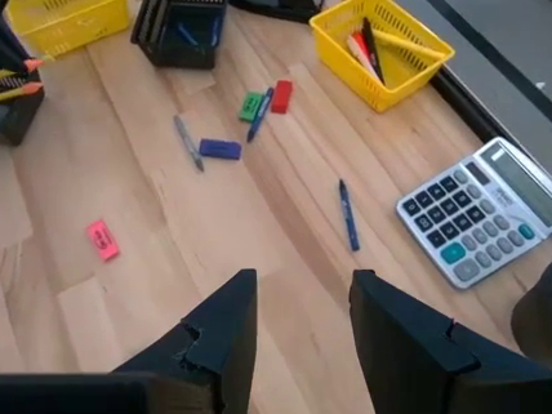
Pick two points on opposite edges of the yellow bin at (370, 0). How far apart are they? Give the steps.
Physical size ≈ 12.0 cm
Opposite edges: (343, 79), (405, 11)
Size in the image = √((405 - 343)² + (79 - 11)²) = 92 px
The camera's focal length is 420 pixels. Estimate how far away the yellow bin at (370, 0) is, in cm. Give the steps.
Distance from the camera = focal length × physical size / size in the image = 420 × 12.0 / 92 = 54.8 cm
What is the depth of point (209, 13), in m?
0.61
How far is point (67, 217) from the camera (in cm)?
47.7
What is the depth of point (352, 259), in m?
0.45
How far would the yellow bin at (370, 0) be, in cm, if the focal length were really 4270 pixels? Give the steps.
Distance from the camera = focal length × physical size / size in the image = 4270 × 12.0 / 92 = 557.0 cm
